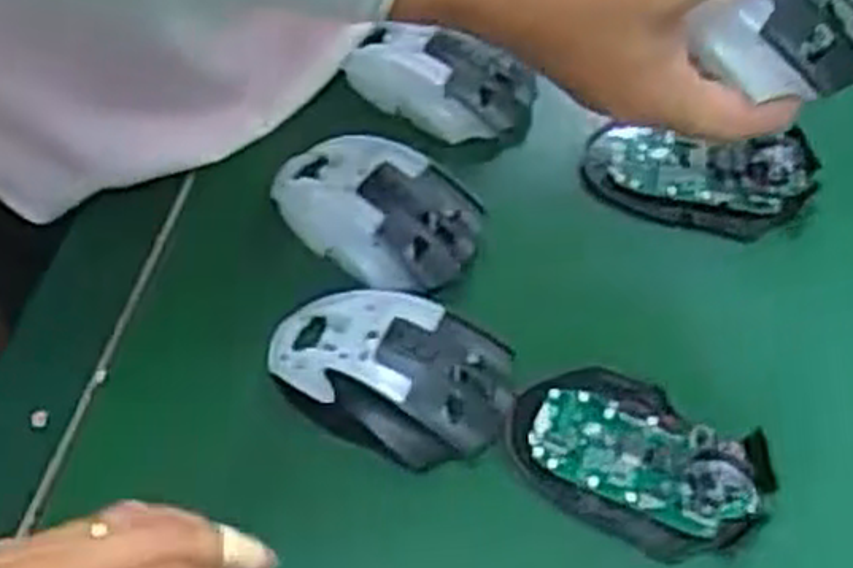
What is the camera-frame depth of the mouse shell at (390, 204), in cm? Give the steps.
Edge pixels: (288, 159), (466, 271)
Actual span across the view ≈ 10.8 cm
Span in the image = √((466 - 288)² + (271 - 159)²) = 210 px
Focal length ≈ 1180 px
Depth = focal length × actual span / span in the image = 1180 × 10.8 / 210 = 60.7 cm
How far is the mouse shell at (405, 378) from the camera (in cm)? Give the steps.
Edge pixels: (277, 324), (503, 428)
Actual span across the view ≈ 11.5 cm
Span in the image = √((503 - 277)² + (428 - 324)²) = 249 px
Depth = focal length × actual span / span in the image = 1180 × 11.5 / 249 = 54.5 cm
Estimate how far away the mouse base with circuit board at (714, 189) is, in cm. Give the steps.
Edge pixels: (579, 178), (820, 182)
Actual span across the view ≈ 12.5 cm
Span in the image = √((820 - 579)² + (182 - 178)²) = 241 px
Depth = focal length × actual span / span in the image = 1180 × 12.5 / 241 = 61.2 cm
